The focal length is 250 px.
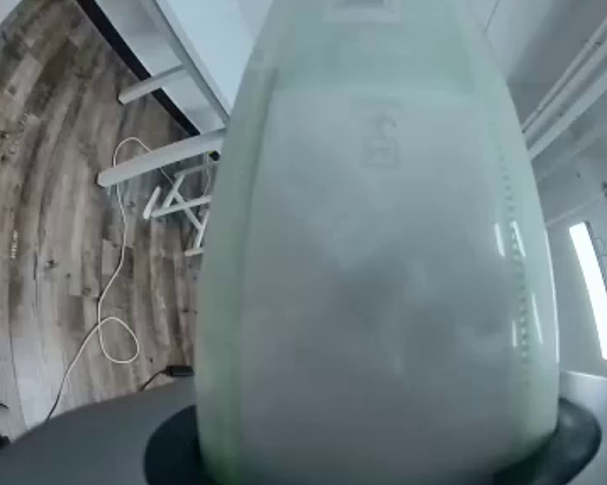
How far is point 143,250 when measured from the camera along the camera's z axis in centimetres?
115.6

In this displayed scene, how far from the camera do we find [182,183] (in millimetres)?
1549

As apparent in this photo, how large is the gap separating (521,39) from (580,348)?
2.93 metres

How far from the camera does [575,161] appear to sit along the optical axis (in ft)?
5.30

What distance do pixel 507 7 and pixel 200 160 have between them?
2.15 meters

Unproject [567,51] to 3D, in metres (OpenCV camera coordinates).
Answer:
(1.848, -1.462, 0.942)

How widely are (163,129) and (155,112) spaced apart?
0.10m

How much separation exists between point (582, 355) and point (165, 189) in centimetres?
377.2

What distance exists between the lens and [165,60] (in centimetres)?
95.0

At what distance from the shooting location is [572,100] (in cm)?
99.7

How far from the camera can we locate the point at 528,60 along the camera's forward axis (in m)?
1.12

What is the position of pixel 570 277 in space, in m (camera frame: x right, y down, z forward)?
(2.745, 0.429, 1.748)

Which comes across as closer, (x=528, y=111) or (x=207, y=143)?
(x=207, y=143)

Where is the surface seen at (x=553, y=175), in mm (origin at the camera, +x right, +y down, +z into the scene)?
(2740, -752, 1916)

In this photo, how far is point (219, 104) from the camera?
666mm

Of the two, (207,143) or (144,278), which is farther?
(144,278)

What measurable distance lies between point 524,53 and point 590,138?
3.714 feet

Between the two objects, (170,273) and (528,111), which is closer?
(170,273)

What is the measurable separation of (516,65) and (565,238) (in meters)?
1.94

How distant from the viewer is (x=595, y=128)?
3.881 ft

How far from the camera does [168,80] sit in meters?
0.99
